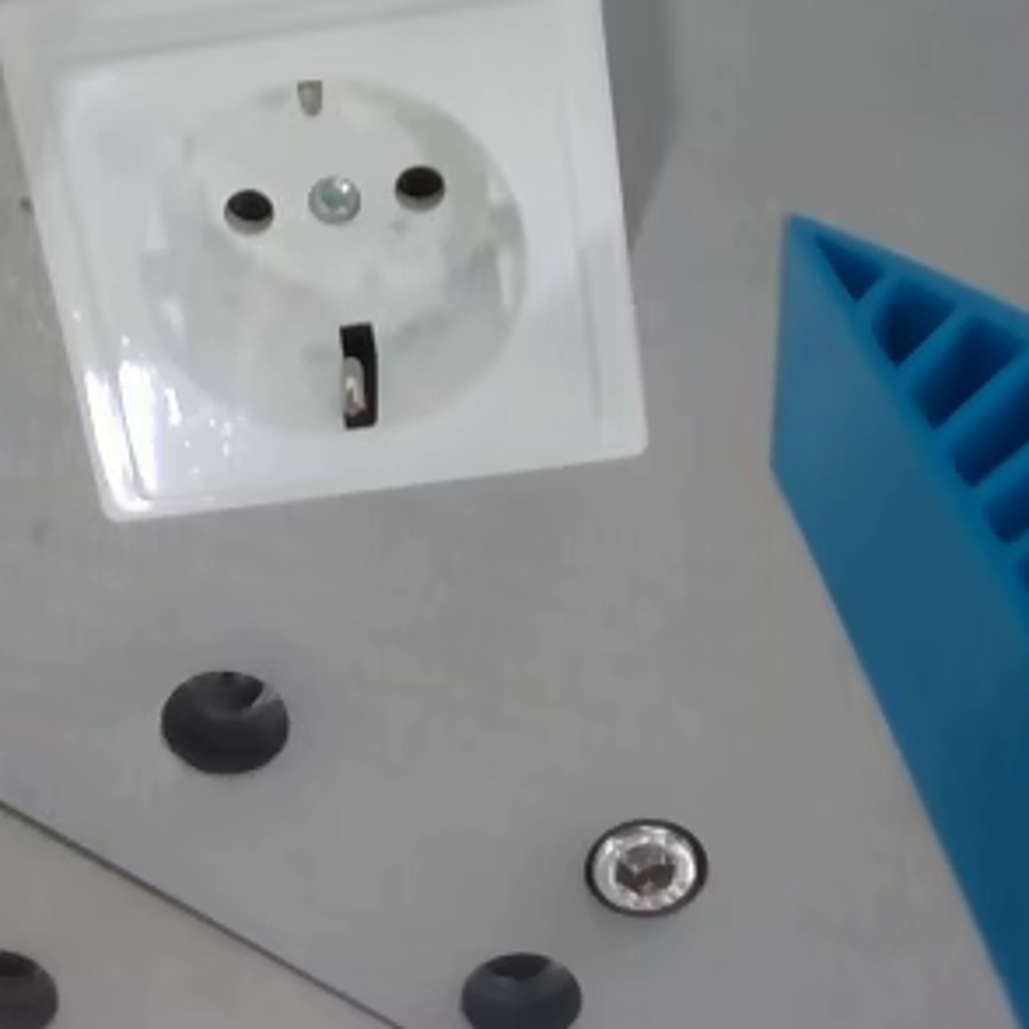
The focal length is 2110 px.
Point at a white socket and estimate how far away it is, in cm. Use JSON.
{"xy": [313, 92], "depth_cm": 21.7}
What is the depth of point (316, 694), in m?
0.301
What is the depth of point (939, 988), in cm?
32.0
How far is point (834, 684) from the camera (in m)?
0.298
